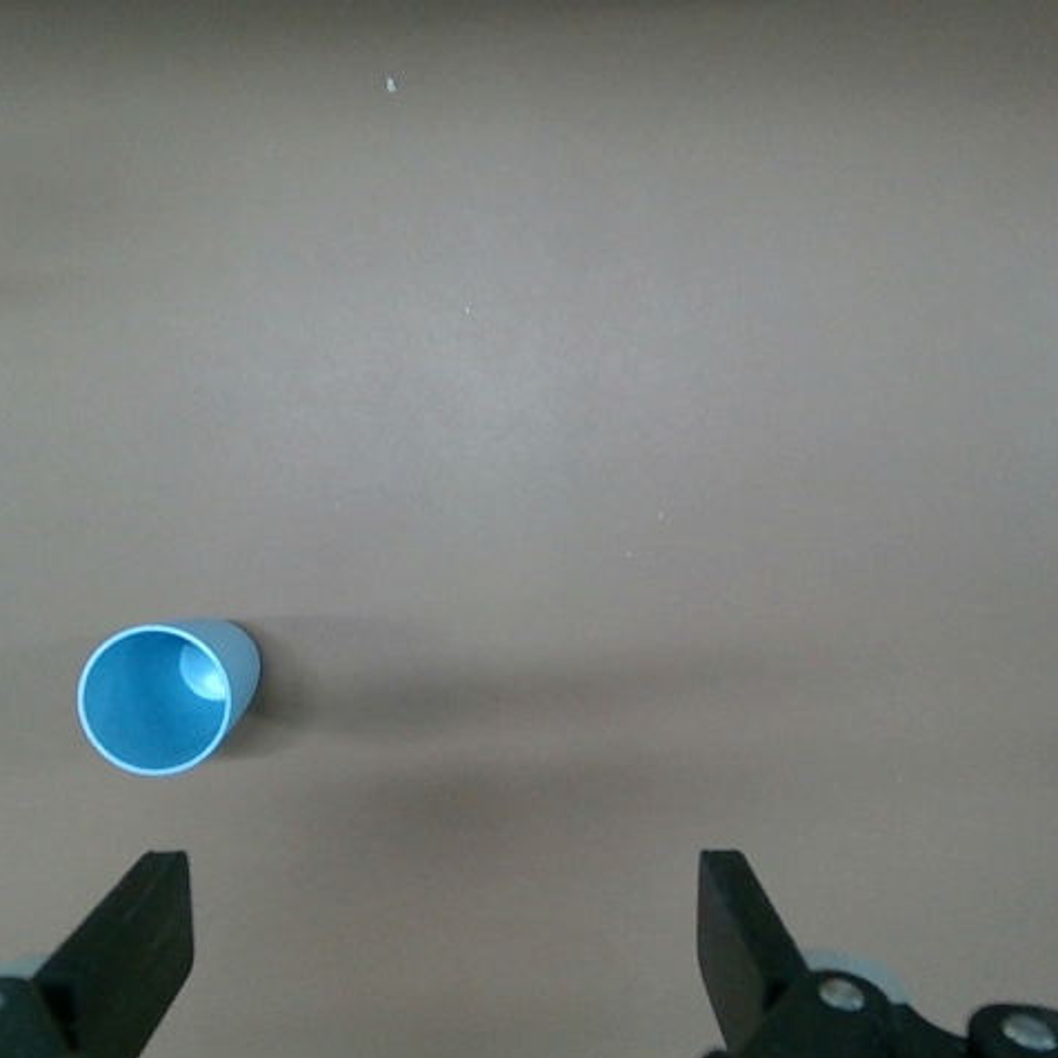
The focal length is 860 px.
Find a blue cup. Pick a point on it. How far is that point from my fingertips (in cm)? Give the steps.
Where the fingertips would meet: at (448, 868), depth ≈ 16.4 cm
Blue cup: at (167, 687), depth ≈ 51.7 cm
Ahead = object depth - fingertip depth = 51.7 - 16.4 = 35.3 cm
Right of the fingertips ≈ -19.1 cm
Down from the fingertips ≈ 2.5 cm
Distance = √(ahead² + right² + down²) = √(35.3² + (-19.1)² + 2.5²) = 40.2 cm
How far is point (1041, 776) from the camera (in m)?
0.56
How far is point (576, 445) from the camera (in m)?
0.54
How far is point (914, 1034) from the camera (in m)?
0.10
